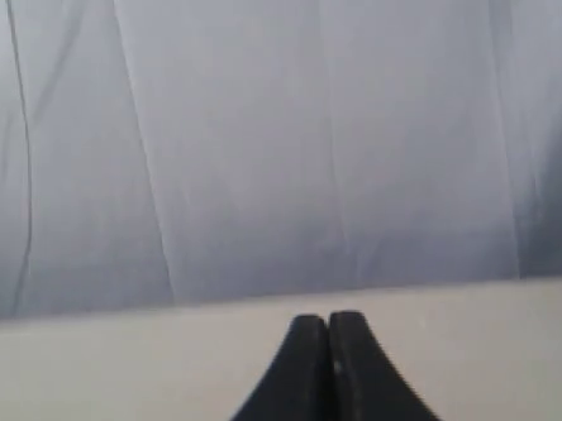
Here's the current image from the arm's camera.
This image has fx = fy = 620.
From the camera's point of view, is the point at (284, 309) or the point at (201, 233) farther away?
=> the point at (201, 233)
Camera distance of the point at (233, 75), in meters?
=> 0.781 m
camera distance: the point at (457, 378) less than the point at (98, 148)? Yes or no?
=> yes
At what distance from the camera does the point at (500, 358) appear, in meters?
=> 0.574 m
